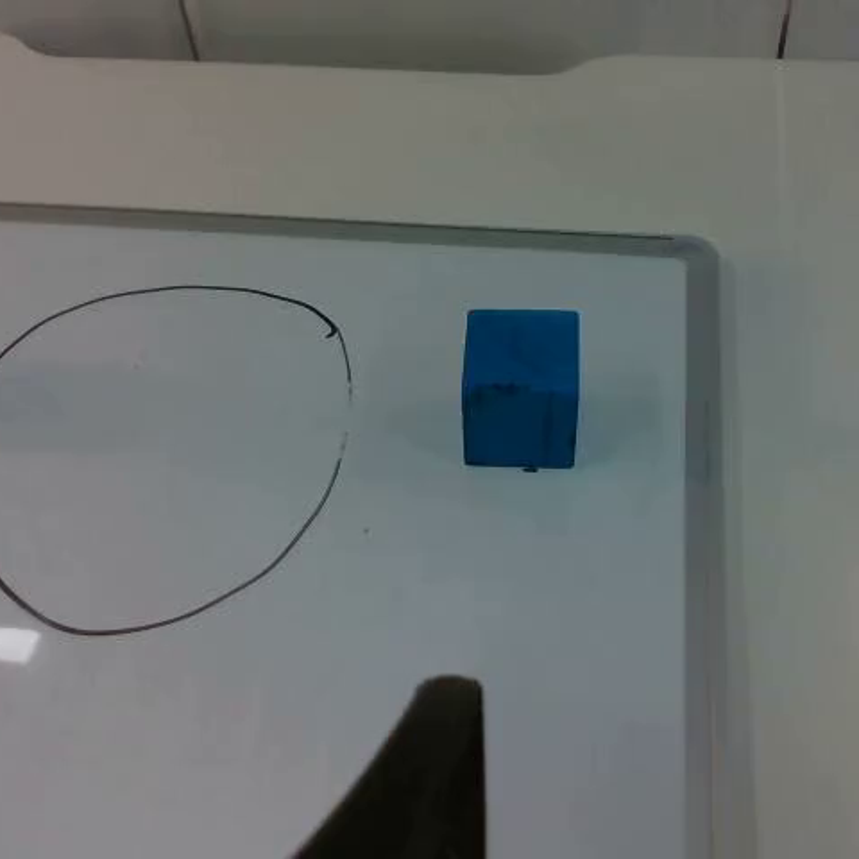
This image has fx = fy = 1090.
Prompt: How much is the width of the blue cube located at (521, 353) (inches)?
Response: 1.9 in

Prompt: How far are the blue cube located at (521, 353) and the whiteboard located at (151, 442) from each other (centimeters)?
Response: 17.7 cm

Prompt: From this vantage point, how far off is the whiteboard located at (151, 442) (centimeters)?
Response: 49.7 cm

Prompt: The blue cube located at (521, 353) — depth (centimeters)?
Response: 45.8 cm

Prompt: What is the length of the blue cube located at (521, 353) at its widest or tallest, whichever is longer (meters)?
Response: 0.068 m

